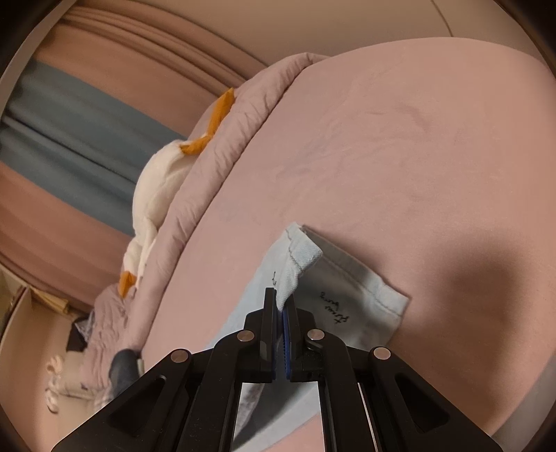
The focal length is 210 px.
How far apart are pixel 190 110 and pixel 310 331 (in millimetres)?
1452

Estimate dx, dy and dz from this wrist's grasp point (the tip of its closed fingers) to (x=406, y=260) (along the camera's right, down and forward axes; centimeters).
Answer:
(9.4, -1.9, 0.6)

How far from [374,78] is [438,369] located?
0.357m

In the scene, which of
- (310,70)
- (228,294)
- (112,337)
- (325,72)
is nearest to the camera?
(228,294)

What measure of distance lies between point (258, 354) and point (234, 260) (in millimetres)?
260

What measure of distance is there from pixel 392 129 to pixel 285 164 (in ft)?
0.579

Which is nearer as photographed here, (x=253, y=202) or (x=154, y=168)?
(x=253, y=202)

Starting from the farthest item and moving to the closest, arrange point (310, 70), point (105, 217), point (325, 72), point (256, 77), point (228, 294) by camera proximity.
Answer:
1. point (105, 217)
2. point (256, 77)
3. point (310, 70)
4. point (325, 72)
5. point (228, 294)

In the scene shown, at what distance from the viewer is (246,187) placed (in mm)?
403

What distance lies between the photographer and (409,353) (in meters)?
0.107

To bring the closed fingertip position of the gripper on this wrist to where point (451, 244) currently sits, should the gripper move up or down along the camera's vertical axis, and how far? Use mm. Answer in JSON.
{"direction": "up", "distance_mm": 31}

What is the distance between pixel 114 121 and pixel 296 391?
1541 mm

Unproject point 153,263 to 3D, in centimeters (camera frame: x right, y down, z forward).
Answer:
(-38.8, 8.3, 58.5)

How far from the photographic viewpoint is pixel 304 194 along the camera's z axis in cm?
25.5

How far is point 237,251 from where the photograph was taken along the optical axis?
33.1cm

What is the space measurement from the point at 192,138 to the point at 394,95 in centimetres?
91.9

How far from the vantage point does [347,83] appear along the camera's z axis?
10.97 inches

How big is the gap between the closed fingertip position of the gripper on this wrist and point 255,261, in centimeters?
15.4

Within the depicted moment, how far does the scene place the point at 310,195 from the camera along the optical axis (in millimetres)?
246

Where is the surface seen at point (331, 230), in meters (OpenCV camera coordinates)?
(0.053, -0.006, 0.203)

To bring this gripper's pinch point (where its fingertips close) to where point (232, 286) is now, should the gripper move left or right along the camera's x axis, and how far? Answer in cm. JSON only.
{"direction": "left", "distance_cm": 6.7}

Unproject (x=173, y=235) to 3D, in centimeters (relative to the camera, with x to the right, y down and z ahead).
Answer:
(-29.8, -0.3, 55.9)

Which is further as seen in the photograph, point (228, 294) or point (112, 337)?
point (112, 337)

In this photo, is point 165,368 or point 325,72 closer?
point 165,368

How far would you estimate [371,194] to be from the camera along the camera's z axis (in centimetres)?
18.1

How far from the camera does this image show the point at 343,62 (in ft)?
1.043

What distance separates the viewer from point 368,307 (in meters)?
0.140
